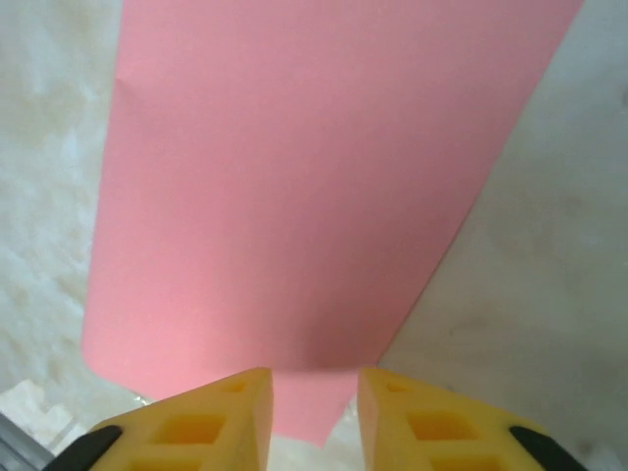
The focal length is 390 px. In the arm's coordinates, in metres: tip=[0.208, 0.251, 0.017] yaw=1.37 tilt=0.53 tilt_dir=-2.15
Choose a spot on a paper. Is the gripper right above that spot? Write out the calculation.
Paper: at (301, 151)
Going straight down, the gripper lands at: (338, 360)
Gap right in the image ≈ -0.010 m
Gap up in the image ≈ 0.054 m
Image right, in the arm's axes = (cos(yaw), sin(yaw)) = (cos(1.37), sin(1.37)) = (0.199, 0.980)
Image up, in the arm's axes = (-sin(yaw), cos(yaw)) = (-0.980, 0.199)
Move = gap right × image right + gap up × image up = -0.010 × (0.199, 0.980) + 0.054 × (-0.980, 0.199) = (-0.055, 0.001) m
New position = tip + move = (0.208, 0.251) + (-0.055, 0.001) = (0.153, 0.252) m
Length of the move = √((-0.055)² + 0.001²) = 0.055 m
Lined up (within 0.02 m)? 0.055 ≥ 0.02, so no
